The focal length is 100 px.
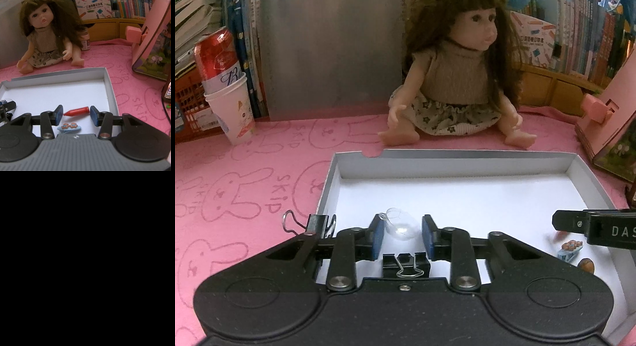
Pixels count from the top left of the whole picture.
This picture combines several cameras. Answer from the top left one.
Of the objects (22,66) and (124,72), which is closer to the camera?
(124,72)

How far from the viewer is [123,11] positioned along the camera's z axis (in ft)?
0.87

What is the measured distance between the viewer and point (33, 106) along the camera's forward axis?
19.4cm

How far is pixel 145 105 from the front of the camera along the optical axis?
0.558 feet

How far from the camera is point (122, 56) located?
10.83 inches

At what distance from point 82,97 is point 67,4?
0.26 m

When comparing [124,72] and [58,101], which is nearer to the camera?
[58,101]

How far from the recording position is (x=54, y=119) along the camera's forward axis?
92 millimetres

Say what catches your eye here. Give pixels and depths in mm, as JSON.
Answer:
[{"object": "blue hair clip", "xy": [69, 127], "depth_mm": 150}, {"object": "pink stand", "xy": [154, 39], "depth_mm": 144}]

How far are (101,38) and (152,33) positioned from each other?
212 millimetres

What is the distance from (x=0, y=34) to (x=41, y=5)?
0.27 m

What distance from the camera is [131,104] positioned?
0.18 metres

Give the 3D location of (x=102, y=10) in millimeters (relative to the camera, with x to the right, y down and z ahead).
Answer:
(66, -256, 259)

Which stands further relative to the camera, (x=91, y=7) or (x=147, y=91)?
(x=91, y=7)

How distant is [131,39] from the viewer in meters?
0.20

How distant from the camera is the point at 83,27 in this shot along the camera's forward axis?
0.27 meters

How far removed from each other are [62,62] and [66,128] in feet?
0.64

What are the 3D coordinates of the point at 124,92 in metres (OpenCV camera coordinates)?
(0.084, 0.014, 0.197)
